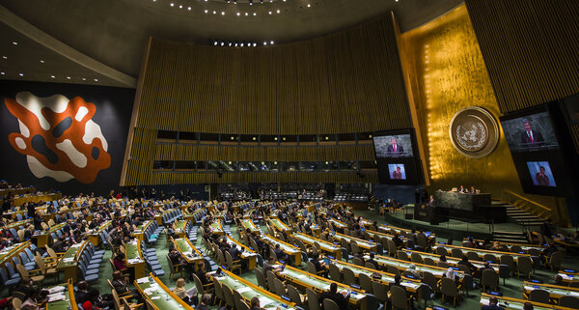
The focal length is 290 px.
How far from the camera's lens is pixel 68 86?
22.2 m

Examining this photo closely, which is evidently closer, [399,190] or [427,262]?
[427,262]

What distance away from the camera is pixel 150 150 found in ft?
73.9

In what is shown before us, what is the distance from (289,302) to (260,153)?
66.9 feet

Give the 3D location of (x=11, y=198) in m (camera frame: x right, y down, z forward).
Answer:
(-15.75, 2.46, 16.47)

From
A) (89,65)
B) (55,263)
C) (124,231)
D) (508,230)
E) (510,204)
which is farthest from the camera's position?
(89,65)

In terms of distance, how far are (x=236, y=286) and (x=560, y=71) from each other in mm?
14680

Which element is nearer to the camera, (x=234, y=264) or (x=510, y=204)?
(x=234, y=264)

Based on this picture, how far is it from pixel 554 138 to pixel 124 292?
15.3 m

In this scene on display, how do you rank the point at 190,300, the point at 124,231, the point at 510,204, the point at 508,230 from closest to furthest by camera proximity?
the point at 190,300 < the point at 124,231 < the point at 508,230 < the point at 510,204

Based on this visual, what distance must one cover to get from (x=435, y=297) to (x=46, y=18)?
23.3 meters

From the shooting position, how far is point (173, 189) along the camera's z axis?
24.4m

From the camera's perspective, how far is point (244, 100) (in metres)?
25.5

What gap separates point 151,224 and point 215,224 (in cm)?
272

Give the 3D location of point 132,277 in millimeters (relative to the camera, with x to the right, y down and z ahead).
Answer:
(-4139, 3235, 7684)

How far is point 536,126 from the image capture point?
12047mm

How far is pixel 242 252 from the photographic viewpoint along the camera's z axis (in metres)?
9.06

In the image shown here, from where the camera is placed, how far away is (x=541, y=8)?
1220 cm

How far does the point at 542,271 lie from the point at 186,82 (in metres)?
24.5

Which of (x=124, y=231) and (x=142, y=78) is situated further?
(x=142, y=78)

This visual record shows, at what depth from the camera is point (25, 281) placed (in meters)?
5.79

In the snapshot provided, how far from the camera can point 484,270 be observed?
288 inches

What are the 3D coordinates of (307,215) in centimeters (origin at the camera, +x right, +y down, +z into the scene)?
(105, 356, 1706)
